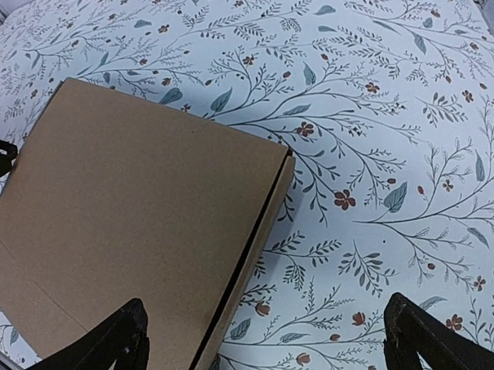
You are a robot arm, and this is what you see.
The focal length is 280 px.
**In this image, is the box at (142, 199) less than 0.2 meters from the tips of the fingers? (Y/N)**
Y

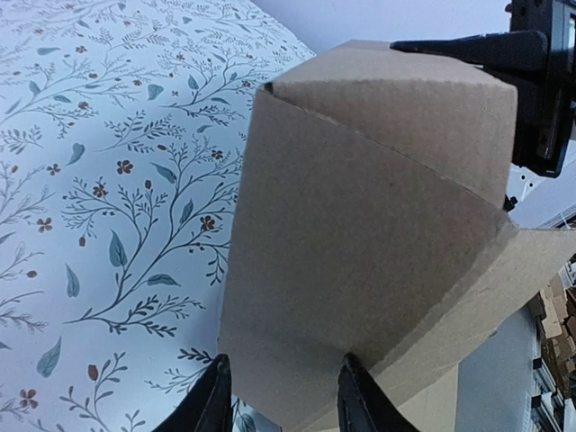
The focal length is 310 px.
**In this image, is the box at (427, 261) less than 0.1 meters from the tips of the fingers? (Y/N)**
Y

